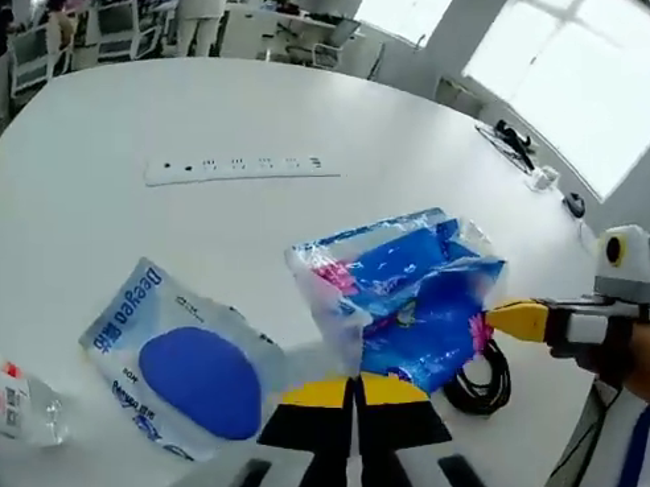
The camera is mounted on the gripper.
Which lies at a shorter distance from the camera: the blue bag at pixel (406, 293) or the pouch at pixel (175, 360)?
The blue bag, by the look of it.
Checking: how far is the spot at (430, 313) from my camera right now in centimeters?
Roughly 14.8cm.
Give me the range from the camera to the spot at (278, 83). I need it in centimeters.
It's about 62.7cm away.
Measure the straight-line distance from the spot at (345, 355) to the blue bag at pixel (406, 293). I need it in centimeters.
Somewhere around 4.8cm.
